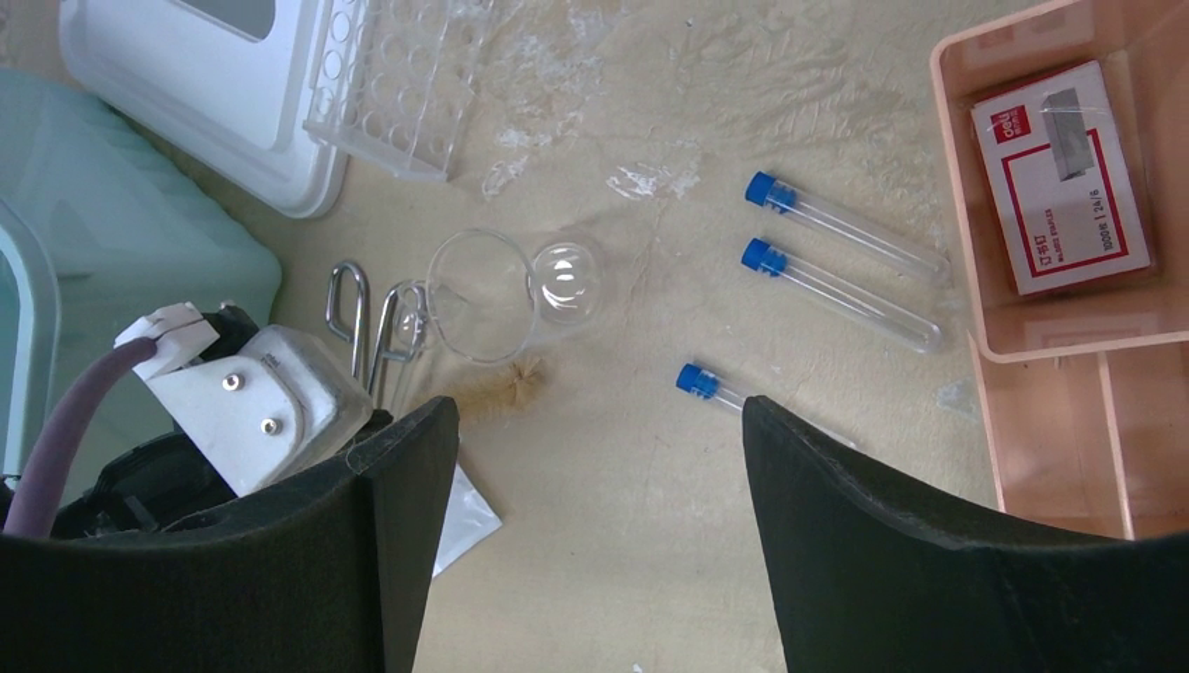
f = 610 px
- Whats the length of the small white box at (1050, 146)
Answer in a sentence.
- The estimated length of the small white box at (1050, 146) is 6.8 cm.
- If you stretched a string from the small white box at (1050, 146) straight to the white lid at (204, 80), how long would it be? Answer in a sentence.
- Taking depth into account, the small white box at (1050, 146) and the white lid at (204, 80) are 45.8 cm apart.
